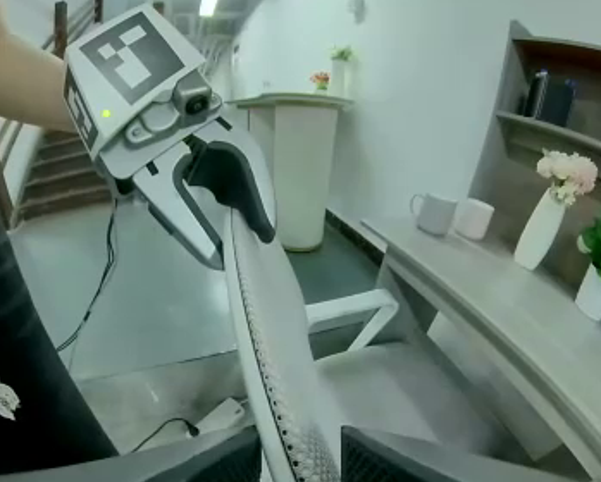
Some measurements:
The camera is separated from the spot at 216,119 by 219 millimeters.
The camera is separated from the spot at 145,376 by 668 millimeters.
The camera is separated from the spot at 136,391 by 670 millimeters.
